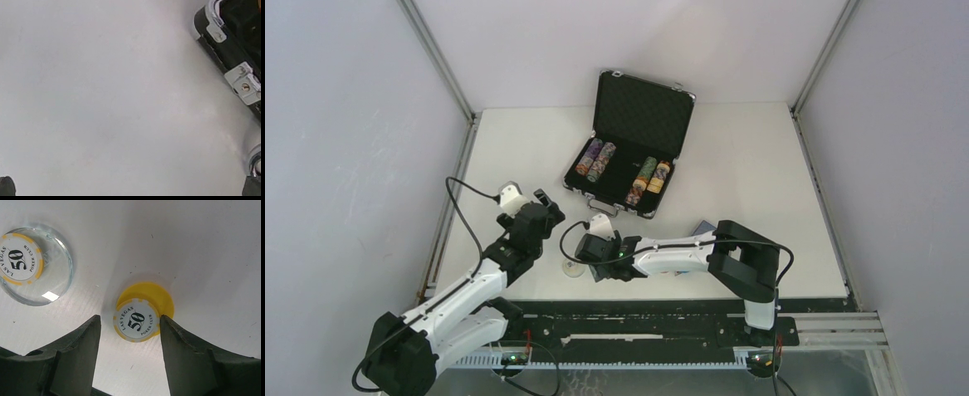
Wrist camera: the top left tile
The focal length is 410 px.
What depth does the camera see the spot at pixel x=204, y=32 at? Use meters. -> 0.284 meters
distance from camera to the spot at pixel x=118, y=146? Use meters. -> 0.263 meters
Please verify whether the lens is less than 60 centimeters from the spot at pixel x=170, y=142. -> Yes
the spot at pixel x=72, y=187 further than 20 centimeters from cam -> Yes
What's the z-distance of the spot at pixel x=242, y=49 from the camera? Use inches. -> 10.6 inches
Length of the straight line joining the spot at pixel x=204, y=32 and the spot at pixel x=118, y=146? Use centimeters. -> 9.7 centimeters
